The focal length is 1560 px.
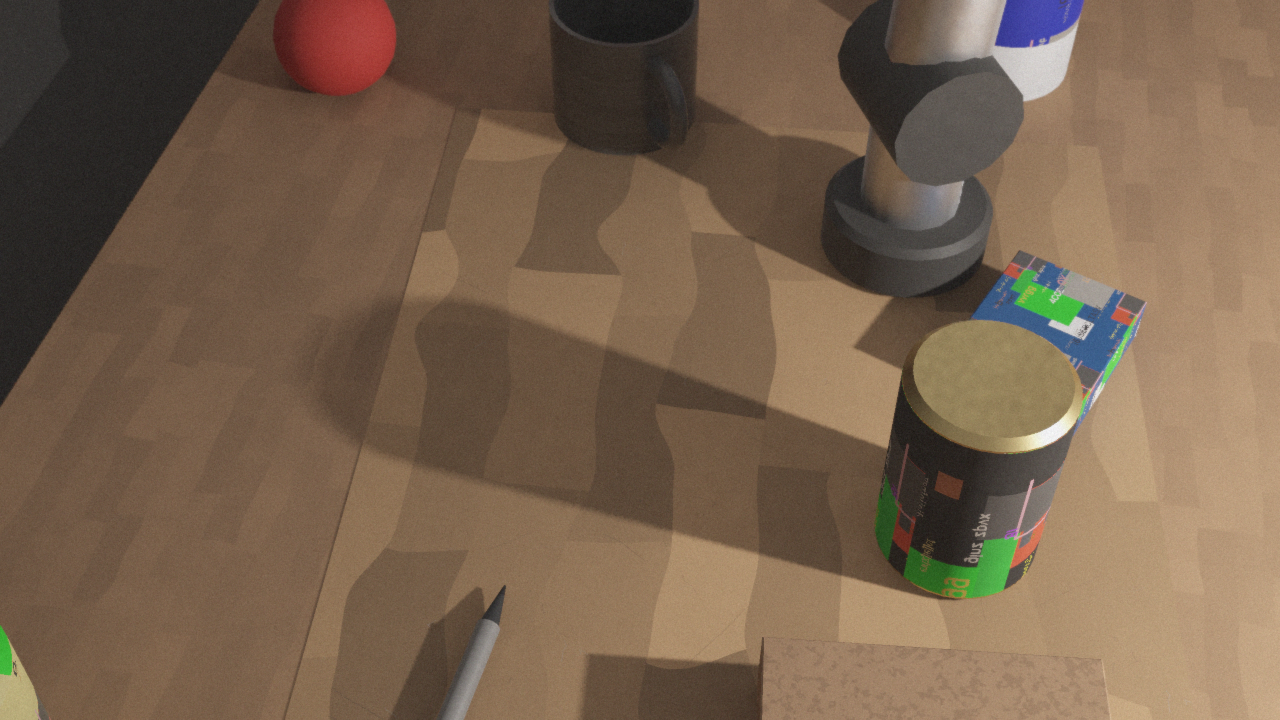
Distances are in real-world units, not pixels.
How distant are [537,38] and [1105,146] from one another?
0.356 m

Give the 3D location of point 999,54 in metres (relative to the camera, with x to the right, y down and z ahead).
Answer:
(0.213, -0.181, 0.924)

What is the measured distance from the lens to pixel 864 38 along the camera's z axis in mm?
775

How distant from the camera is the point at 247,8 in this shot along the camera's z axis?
1.321 m

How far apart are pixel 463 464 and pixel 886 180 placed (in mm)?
260

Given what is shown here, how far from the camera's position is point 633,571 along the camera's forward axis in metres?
0.709

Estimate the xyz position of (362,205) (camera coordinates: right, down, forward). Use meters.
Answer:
(-0.157, -0.087, 0.881)

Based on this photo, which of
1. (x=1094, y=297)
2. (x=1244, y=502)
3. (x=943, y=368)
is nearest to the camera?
(x=943, y=368)

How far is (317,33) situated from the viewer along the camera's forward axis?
2.955 ft

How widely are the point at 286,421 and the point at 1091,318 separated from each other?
1.331ft

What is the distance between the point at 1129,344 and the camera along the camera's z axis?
80.5 cm

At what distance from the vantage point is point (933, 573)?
686 mm

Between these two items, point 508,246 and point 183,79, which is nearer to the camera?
point 508,246

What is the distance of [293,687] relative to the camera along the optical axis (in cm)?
66.7

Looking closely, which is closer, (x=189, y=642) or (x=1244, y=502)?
(x=189, y=642)

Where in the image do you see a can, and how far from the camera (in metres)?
[975,456], 0.624 metres

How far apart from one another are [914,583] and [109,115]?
70.6 cm

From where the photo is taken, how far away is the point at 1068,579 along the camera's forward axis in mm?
707
